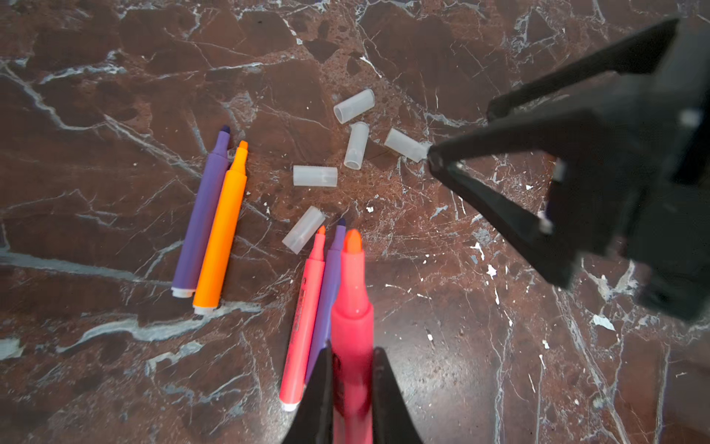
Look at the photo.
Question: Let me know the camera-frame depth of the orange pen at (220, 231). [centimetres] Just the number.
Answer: 18

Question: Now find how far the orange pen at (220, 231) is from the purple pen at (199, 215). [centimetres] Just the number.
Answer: 2

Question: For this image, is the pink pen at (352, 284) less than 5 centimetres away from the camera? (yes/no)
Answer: No.

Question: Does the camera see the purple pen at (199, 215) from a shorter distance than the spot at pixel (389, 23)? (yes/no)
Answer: Yes.

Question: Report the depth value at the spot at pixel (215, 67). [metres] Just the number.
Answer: 0.21

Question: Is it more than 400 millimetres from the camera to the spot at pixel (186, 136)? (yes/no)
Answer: No.

